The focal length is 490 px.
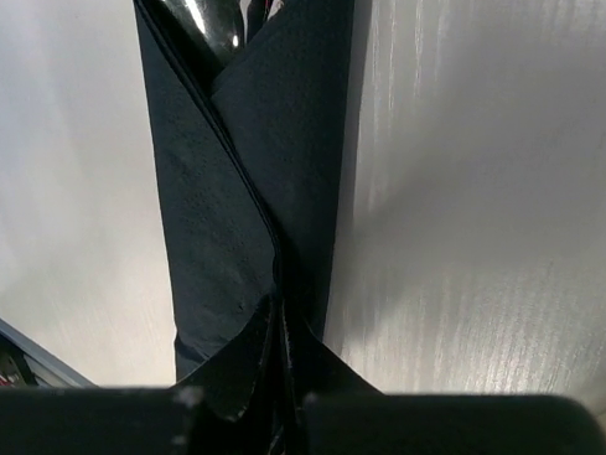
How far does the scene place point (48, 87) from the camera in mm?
200

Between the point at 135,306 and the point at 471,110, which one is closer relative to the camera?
the point at 471,110

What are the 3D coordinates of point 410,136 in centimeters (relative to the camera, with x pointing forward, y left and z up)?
(12.1, -2.6, 2.2)

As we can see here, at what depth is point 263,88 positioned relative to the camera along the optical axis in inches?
4.90

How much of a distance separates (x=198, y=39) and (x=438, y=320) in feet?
0.342

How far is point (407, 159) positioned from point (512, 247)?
0.110ft

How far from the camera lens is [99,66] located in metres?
0.175

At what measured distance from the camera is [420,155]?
0.122 meters

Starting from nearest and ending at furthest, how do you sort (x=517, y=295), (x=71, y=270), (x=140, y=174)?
(x=517, y=295), (x=140, y=174), (x=71, y=270)

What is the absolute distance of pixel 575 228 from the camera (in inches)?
4.30

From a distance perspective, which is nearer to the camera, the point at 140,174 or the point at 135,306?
the point at 140,174

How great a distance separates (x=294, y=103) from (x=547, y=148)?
0.192 feet

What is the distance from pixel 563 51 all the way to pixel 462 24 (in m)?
0.020

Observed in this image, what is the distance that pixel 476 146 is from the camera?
11.3 cm

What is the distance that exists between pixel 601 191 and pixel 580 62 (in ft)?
0.089

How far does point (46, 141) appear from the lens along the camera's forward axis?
223 millimetres

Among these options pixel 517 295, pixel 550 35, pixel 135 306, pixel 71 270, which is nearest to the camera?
pixel 550 35

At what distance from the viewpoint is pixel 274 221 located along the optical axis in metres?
0.143

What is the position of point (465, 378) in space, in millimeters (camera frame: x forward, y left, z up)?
(148, -49, -46)

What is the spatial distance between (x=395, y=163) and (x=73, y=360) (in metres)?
0.328

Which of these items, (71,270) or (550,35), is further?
(71,270)

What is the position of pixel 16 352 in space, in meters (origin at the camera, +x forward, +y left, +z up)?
(0.426, 0.261, -0.114)

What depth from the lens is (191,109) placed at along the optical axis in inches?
5.54
